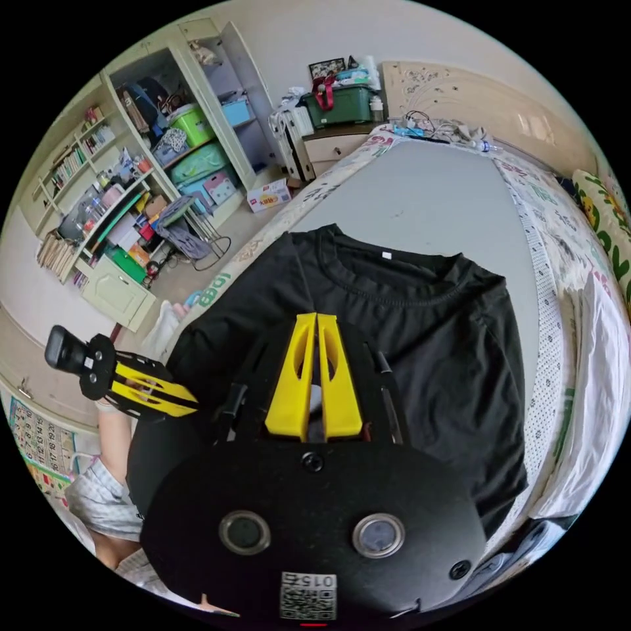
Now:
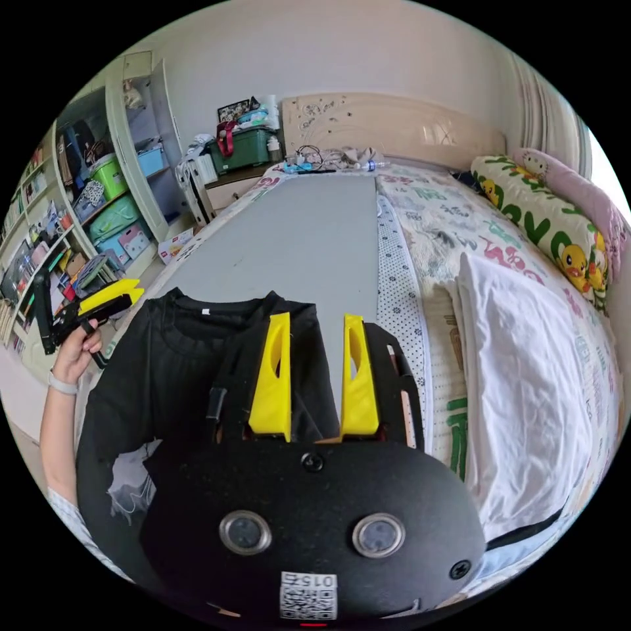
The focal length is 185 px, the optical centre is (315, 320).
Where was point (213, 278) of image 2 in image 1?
[373, 223]
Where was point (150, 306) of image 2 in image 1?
[294, 239]
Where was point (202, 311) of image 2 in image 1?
[382, 254]
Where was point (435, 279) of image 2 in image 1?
[564, 285]
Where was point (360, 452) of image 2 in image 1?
on the gripper
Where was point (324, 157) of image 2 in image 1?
[436, 126]
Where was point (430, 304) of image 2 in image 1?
[562, 305]
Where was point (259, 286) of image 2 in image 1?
[436, 243]
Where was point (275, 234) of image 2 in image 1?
[428, 196]
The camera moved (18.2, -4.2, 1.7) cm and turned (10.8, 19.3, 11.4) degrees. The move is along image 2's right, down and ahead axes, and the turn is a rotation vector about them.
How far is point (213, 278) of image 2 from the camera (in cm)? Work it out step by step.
In image 1: (373, 223)
Lens distortion: too large to triangulate
Depth by eye ≈ 35.6 cm
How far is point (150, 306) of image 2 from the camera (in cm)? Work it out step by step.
In image 1: (294, 239)
Lens distortion: too large to triangulate
Depth by eye ≈ 30.8 cm
